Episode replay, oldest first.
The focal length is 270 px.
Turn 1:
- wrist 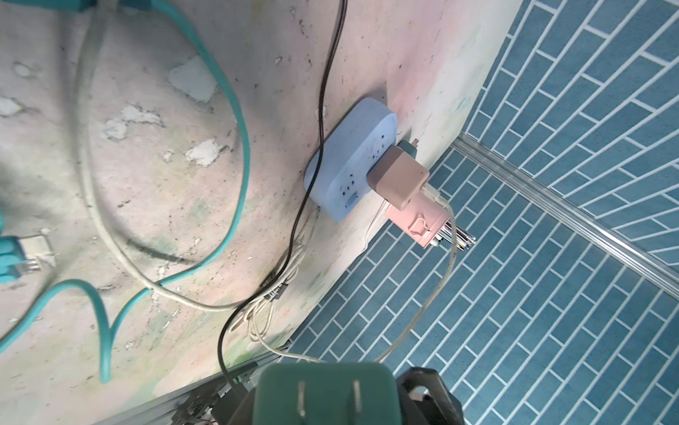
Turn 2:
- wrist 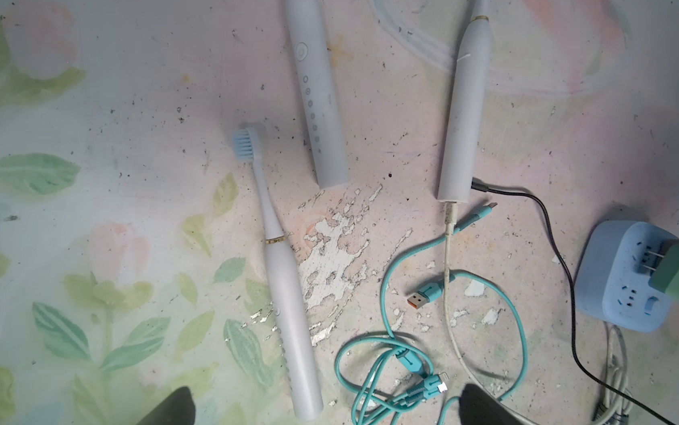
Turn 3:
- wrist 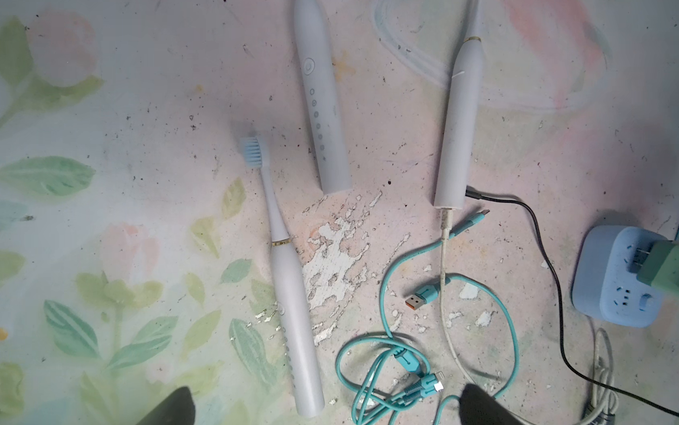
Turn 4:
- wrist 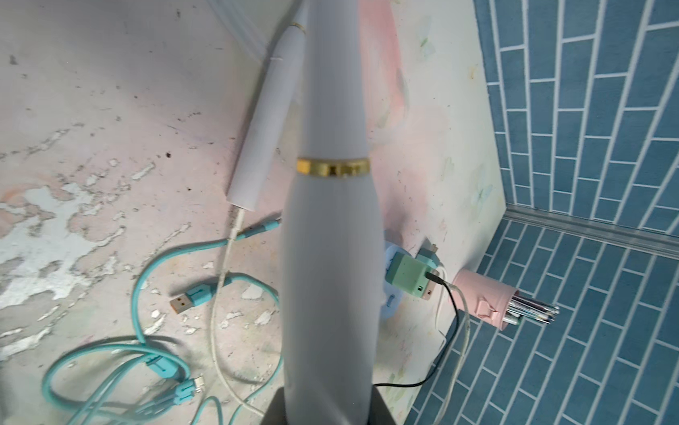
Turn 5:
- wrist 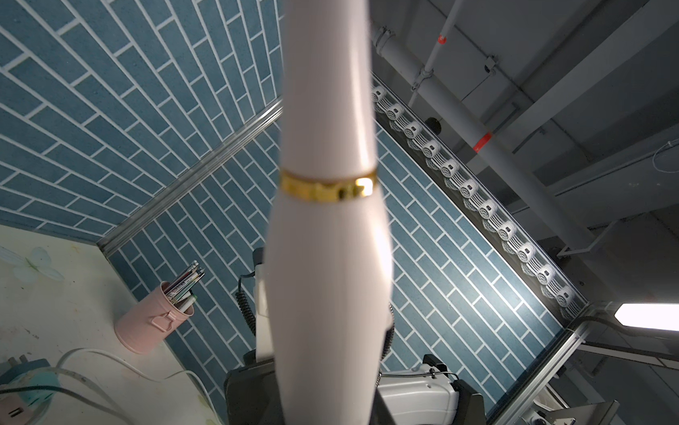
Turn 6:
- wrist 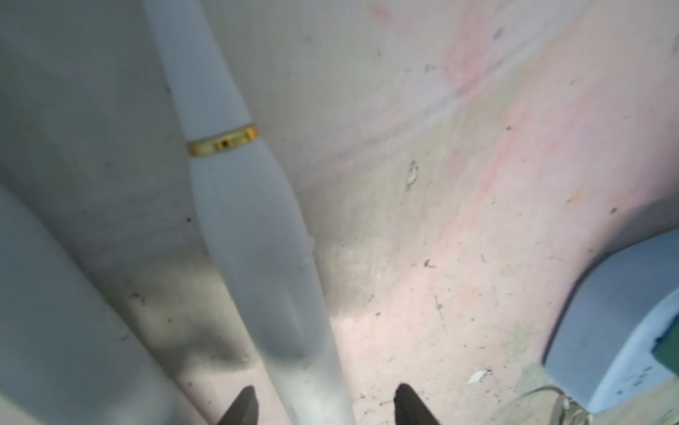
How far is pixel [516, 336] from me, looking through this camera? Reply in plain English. It's about 15 cm away.
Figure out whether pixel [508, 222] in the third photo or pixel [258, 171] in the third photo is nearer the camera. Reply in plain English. Should be pixel [258, 171] in the third photo.
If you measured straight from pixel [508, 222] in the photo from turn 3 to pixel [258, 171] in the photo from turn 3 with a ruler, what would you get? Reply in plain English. My estimate is 25 cm.
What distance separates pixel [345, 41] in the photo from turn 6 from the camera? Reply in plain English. Its depth is about 7 cm.
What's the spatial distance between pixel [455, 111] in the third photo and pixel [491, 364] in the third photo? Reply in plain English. Around 24 cm, point to point.
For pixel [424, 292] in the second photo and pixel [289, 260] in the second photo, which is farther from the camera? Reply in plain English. It would be pixel [424, 292] in the second photo.
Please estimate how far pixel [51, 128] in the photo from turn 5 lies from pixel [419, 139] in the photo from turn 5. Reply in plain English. About 84 cm.
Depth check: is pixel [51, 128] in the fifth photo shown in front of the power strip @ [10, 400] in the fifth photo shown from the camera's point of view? no
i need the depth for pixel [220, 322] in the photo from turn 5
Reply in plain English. It's 69 cm away.
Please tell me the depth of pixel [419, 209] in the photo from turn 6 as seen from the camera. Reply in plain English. It's about 9 cm away.
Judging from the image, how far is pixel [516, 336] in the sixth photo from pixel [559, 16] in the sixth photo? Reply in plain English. About 14 cm apart.
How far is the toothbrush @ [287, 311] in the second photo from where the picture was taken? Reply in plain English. 19 cm or so.
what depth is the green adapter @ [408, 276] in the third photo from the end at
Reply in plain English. Estimated at 34 cm.
